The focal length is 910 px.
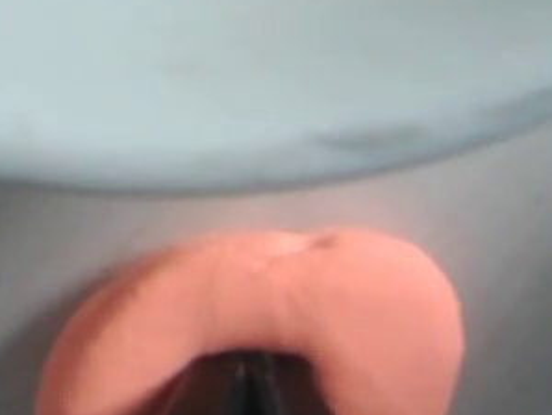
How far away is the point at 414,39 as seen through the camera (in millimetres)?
49

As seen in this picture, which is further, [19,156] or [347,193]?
[347,193]

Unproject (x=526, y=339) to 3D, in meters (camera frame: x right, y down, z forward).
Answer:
(0.032, 0.017, 0.119)

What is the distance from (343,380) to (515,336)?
2.3cm

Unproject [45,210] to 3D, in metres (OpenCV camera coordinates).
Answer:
(-0.026, 0.000, 0.102)

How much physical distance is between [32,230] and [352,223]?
3.7cm

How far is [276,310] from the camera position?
10.9cm

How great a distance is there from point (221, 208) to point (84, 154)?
0.063m

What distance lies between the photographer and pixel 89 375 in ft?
0.345

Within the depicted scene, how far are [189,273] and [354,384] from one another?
0.99 inches

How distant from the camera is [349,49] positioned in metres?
0.049

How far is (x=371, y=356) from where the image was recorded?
0.112 metres

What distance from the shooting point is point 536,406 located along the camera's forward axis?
0.123m

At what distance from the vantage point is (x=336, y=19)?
0.052 m

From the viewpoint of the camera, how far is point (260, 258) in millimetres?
107

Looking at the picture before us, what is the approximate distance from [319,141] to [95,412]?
70mm

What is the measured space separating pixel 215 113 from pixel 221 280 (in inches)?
2.46

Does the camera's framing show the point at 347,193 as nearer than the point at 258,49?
No

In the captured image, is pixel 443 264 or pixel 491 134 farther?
pixel 443 264

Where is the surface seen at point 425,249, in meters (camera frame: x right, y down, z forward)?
(0.018, 0.005, 0.112)

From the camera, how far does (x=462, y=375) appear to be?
11.9 centimetres
